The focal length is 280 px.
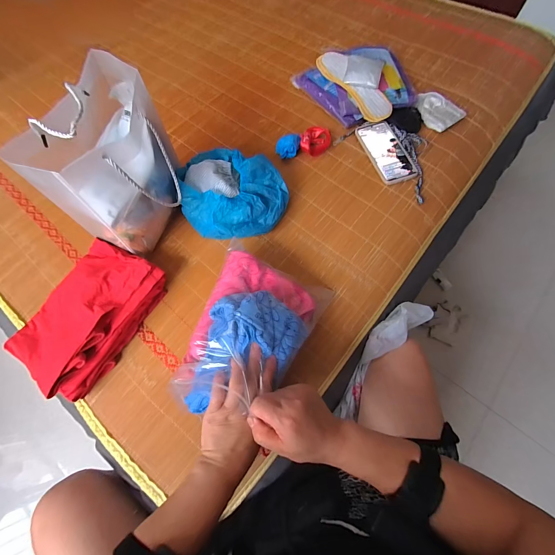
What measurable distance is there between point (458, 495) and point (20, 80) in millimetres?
1316

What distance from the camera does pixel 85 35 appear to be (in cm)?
86.2

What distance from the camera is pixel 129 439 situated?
442mm

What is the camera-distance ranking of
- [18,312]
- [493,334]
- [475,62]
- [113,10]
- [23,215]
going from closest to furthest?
[18,312] → [23,215] → [475,62] → [113,10] → [493,334]

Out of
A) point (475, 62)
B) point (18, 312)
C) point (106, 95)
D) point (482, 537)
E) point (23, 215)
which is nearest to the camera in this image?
point (482, 537)

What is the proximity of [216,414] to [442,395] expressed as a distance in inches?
37.89

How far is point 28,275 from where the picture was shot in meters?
0.550

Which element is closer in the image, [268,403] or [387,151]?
[268,403]

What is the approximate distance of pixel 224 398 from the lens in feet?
1.155

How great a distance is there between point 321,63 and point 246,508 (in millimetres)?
936

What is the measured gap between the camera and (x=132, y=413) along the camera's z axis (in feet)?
1.491

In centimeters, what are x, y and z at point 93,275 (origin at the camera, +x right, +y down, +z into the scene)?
(-31.6, -0.4, 47.8)

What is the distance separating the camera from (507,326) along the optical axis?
1.424 meters

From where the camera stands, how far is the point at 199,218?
1.716 ft

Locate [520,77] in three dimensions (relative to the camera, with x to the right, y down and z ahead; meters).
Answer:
(0.661, -0.546, 0.758)

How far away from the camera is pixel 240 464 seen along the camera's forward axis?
33.2 cm

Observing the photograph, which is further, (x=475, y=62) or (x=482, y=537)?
(x=475, y=62)

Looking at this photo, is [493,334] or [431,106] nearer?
[431,106]

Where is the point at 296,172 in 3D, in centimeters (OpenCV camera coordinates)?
(4.2, -23.2, 61.4)

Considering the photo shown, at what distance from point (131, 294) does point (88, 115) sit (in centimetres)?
28.0

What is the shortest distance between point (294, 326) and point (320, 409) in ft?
0.383

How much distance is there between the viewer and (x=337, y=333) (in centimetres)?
50.3

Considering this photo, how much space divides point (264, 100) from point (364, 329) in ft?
2.051
